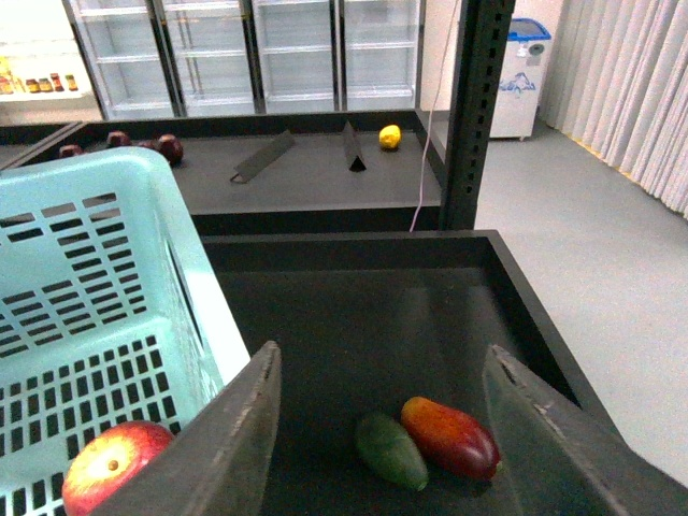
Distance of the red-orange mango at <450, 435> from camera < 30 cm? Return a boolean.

false

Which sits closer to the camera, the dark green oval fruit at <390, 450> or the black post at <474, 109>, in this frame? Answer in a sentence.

Looking at the dark green oval fruit at <390, 450> and the black post at <474, 109>, what sits nearer the lens is the dark green oval fruit.

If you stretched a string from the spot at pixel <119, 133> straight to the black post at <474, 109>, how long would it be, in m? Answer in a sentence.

The spot at pixel <119, 133> and the black post at <474, 109> are 0.974 m apart.

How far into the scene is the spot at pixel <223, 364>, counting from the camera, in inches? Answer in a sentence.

Relative to the camera, the spot at pixel <223, 364> sits at a depth of 7.6 in.

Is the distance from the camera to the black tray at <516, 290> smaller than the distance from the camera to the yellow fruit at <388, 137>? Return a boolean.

true

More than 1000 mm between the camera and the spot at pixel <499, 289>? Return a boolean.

false

